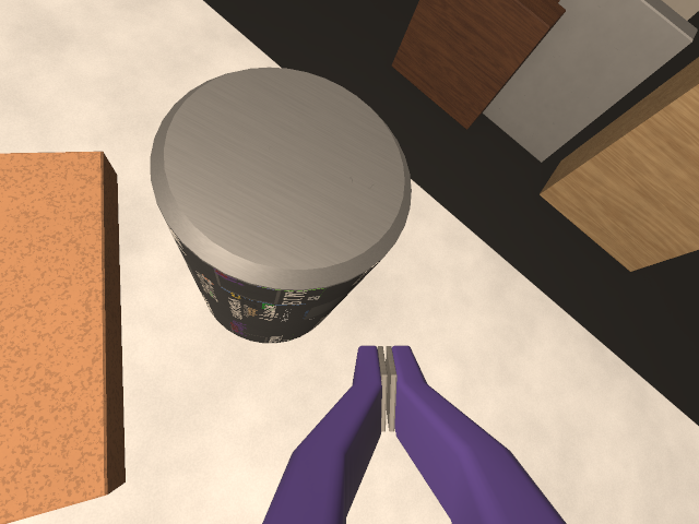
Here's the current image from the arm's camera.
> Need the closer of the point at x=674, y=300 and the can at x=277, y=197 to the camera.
The can at x=277, y=197.
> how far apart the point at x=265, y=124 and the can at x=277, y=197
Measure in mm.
23 millimeters.
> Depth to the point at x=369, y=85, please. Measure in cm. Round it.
143 centimeters.
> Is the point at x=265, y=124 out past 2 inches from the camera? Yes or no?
Yes.
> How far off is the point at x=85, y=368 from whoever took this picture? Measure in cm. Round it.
14 centimeters.
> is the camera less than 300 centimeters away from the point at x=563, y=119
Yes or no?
Yes.
